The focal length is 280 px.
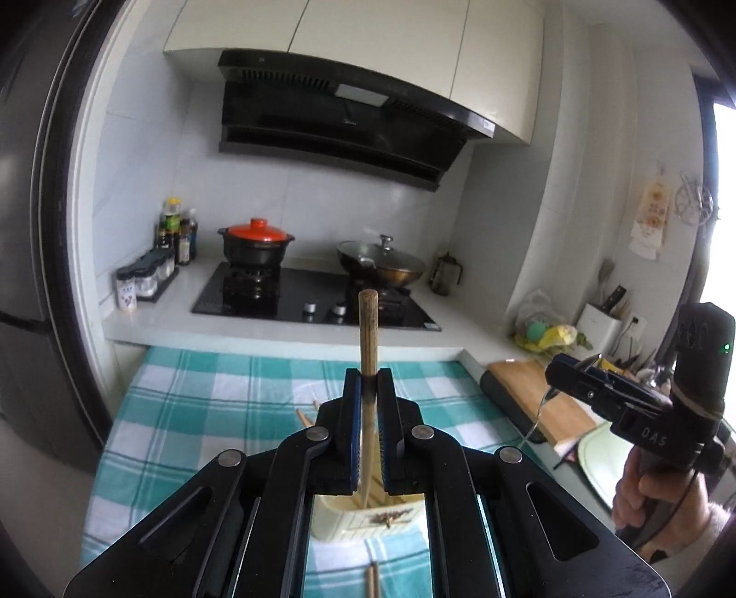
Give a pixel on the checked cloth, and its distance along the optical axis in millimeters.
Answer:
(193, 414), 443 millimeters

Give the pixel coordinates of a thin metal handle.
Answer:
(539,409)

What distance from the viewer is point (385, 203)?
116.9 centimetres

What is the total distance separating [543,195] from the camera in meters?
0.79

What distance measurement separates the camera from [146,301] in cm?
62.7

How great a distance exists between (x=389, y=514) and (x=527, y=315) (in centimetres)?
85.8

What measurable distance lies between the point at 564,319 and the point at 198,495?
1091 millimetres

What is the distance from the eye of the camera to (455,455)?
0.07 m

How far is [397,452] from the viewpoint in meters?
0.07

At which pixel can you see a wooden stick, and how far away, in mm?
(368, 340), 109 mm

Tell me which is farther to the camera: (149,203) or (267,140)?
(267,140)

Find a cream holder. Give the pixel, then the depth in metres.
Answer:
(368, 520), 0.272 metres

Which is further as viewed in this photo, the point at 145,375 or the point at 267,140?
the point at 267,140

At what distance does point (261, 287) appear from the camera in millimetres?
838

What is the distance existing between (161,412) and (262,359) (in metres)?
0.28

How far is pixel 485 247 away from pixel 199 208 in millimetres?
1170

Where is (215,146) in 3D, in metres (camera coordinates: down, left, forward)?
(-0.614, 0.584, 0.871)

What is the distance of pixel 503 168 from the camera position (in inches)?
37.93

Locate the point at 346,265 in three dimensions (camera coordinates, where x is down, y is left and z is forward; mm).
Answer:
(-128, 63, 917)

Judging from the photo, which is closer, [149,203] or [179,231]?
[149,203]

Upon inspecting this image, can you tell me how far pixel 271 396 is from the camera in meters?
0.56
